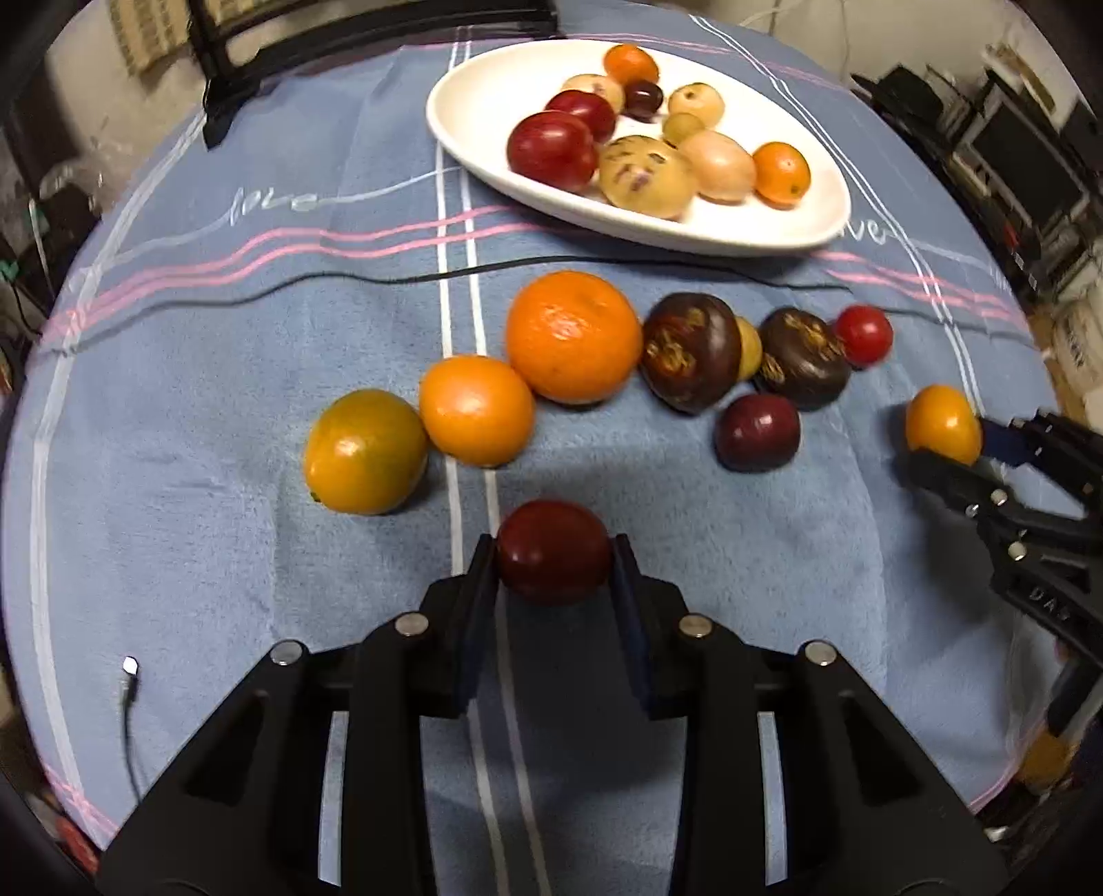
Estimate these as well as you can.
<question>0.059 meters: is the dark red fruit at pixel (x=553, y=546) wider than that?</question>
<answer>no</answer>
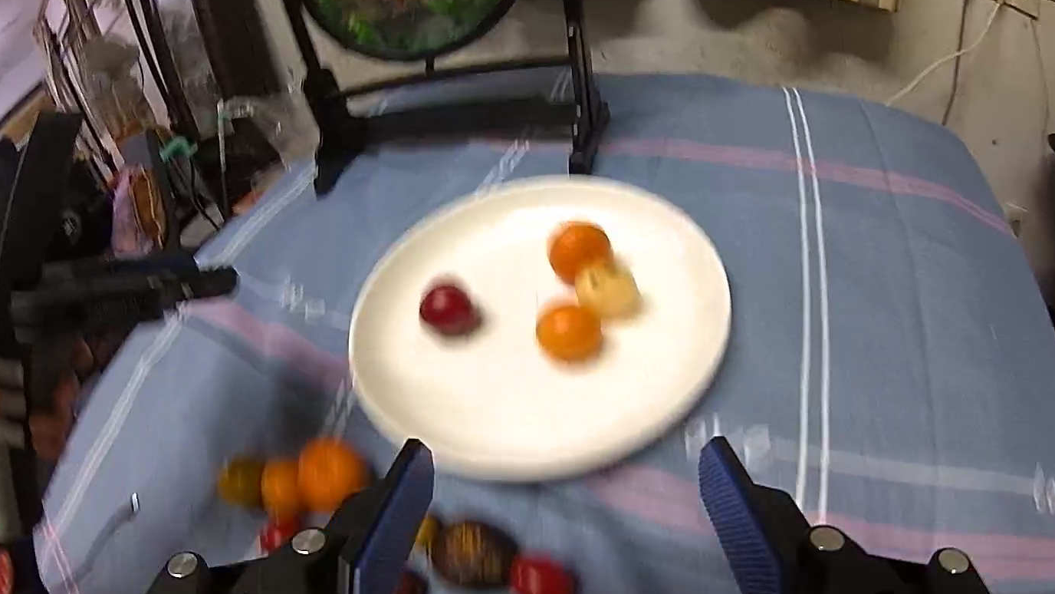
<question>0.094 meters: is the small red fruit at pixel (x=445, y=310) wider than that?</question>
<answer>no</answer>
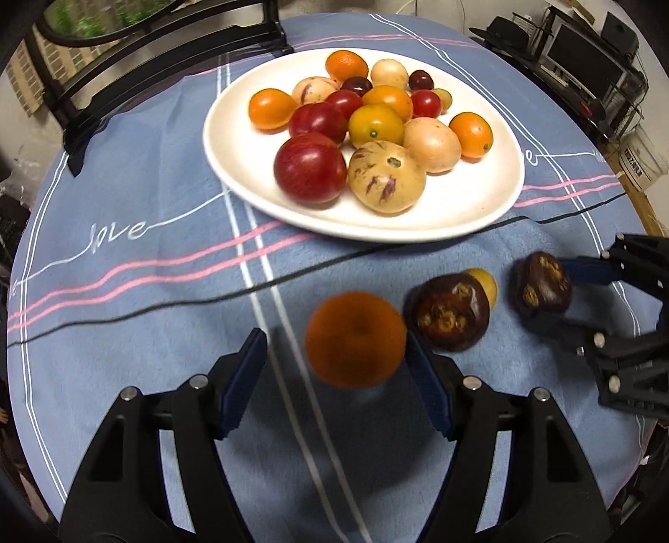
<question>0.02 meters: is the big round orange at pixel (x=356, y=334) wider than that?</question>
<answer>yes</answer>
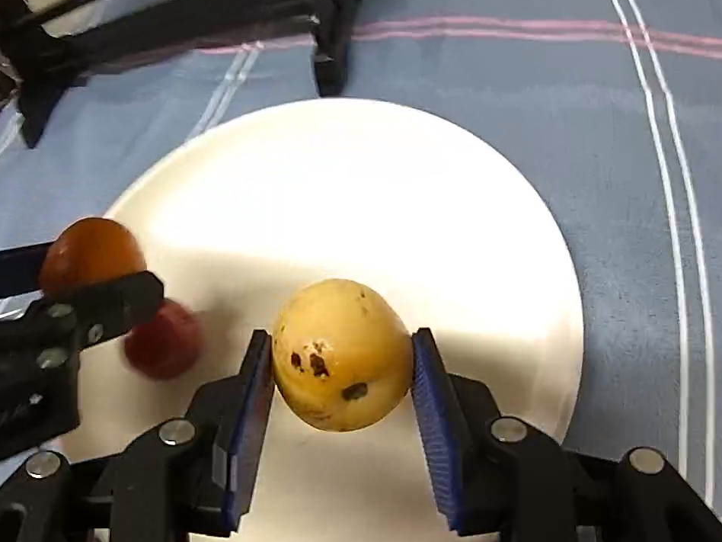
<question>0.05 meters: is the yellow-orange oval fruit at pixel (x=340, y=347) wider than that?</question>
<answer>no</answer>
